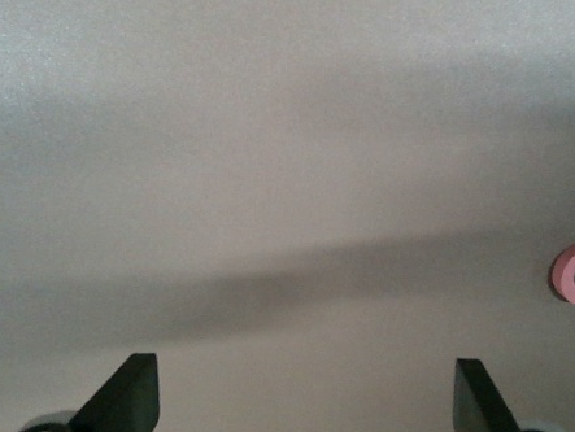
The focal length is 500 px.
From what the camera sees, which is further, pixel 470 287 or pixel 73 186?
pixel 470 287

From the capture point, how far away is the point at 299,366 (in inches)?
10.12

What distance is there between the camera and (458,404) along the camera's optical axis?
14.2 cm

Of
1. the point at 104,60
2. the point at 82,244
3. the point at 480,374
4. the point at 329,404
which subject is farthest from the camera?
the point at 329,404

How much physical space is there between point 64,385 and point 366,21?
22.1 centimetres

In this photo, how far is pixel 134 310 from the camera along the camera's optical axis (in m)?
0.246

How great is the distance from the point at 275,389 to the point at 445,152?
14.6 centimetres

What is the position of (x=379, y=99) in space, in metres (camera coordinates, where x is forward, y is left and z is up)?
(0.222, -0.042, 0.053)

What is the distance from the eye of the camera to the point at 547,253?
24.6cm

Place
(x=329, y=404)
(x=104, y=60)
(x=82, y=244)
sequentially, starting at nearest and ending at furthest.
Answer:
(x=104, y=60) → (x=82, y=244) → (x=329, y=404)

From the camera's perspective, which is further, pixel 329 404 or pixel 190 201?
pixel 329 404

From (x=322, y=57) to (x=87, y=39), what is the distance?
0.319 feet

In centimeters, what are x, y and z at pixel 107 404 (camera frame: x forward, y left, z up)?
(12.7, 4.3, -4.5)

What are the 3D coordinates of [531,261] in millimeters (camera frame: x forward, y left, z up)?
(247, -125, -23)

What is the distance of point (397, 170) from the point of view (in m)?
0.231

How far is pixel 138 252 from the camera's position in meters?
0.238

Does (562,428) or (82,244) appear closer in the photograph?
(82,244)

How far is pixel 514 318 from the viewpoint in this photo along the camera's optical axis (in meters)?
0.255

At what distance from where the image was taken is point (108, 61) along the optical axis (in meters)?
0.215

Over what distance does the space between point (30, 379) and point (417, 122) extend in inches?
8.60

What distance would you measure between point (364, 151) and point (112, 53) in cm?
11.5

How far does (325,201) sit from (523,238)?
10.3cm

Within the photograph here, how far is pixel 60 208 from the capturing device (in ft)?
0.759
